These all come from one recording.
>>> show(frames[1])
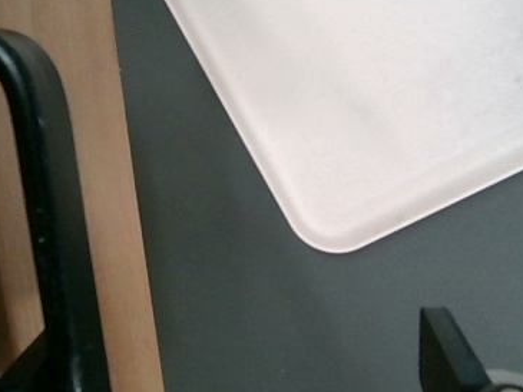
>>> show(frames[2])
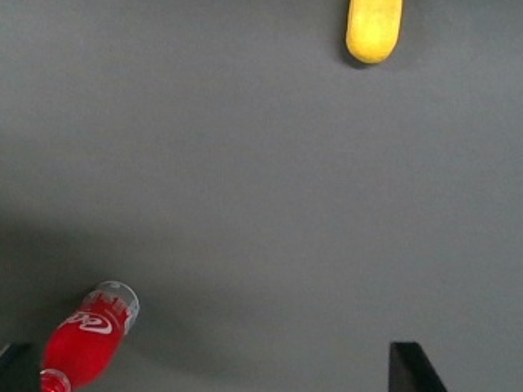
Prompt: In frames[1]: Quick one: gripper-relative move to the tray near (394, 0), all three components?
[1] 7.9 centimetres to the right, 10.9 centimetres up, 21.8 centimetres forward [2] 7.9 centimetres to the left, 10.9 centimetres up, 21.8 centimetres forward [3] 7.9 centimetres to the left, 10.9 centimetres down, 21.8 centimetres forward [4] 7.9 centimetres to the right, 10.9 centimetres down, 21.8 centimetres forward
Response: 1

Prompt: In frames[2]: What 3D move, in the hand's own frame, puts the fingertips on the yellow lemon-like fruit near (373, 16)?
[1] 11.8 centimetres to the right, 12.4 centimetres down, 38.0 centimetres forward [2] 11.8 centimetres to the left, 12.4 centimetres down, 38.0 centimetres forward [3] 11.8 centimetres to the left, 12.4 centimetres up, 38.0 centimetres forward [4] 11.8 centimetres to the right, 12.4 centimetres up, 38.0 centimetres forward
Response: 4

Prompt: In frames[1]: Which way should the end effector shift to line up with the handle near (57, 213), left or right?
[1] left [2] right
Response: 1

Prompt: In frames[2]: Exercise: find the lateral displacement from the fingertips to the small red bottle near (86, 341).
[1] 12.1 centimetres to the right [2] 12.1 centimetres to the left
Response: 2

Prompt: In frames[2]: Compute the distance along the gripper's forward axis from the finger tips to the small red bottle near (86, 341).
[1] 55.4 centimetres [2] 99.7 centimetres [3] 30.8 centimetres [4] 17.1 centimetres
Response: 3

